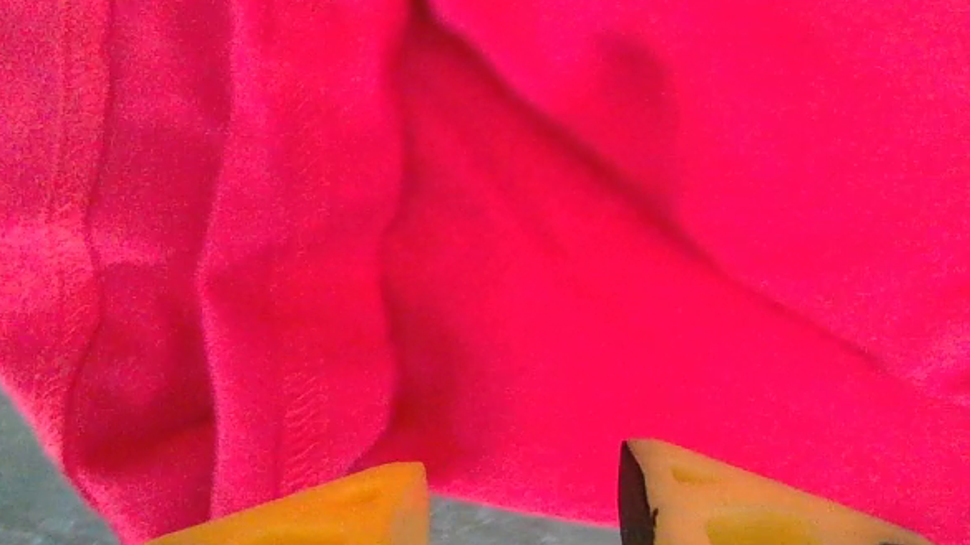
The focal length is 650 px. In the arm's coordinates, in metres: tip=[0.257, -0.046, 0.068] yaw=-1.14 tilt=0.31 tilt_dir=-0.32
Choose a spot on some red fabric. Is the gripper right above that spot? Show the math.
Red fabric: at (480, 158)
Where the gripper would land: (475, 345)
Gap right in the image ≈ 0.003 m
Gap up in the image ≈ 0.040 m
Image right, in the arm's axes = (cos(yaw), sin(yaw)) = (cos(-1.14), sin(-1.14)) = (0.418, -0.909)
Image up, in the arm's axes = (-sin(yaw), cos(yaw)) = (0.909, 0.418)
Move = gap right * image right + gap up * image up = 0.003 * (0.418, -0.909) + 0.040 * (0.909, 0.418) = (0.038, 0.014) m
New position = tip + move = (0.257, -0.046) + (0.038, 0.014) = (0.295, -0.032) m
Length of the move = sqrt(0.038^2 + 0.014^2) = 0.040 m
Lined up (within 0.02 m)? 0.040 >= 0.02, so no
